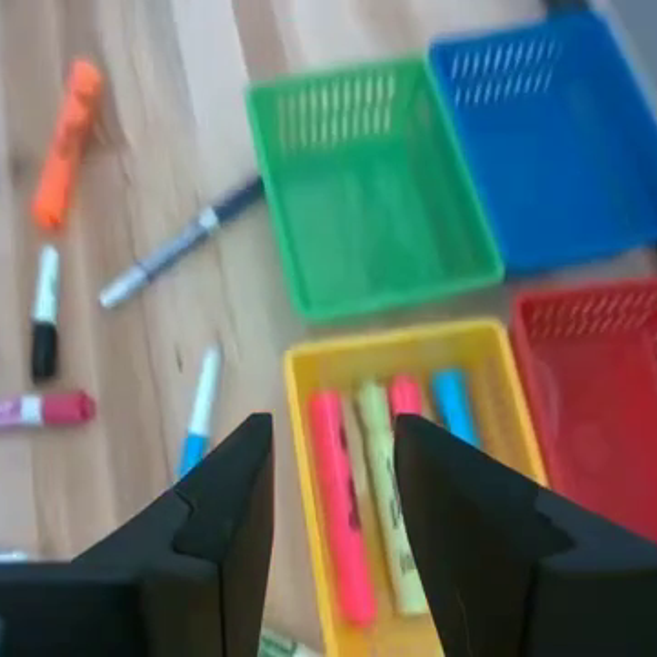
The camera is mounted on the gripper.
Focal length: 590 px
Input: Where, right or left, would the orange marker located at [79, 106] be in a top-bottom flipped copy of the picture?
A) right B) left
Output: B) left
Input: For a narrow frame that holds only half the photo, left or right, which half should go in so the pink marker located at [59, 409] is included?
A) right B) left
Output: B) left
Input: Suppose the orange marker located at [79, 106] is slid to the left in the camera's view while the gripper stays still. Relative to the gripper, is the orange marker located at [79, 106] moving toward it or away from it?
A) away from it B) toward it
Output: A) away from it
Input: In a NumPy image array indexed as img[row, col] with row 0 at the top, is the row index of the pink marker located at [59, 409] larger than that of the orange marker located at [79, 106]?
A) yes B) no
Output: A) yes
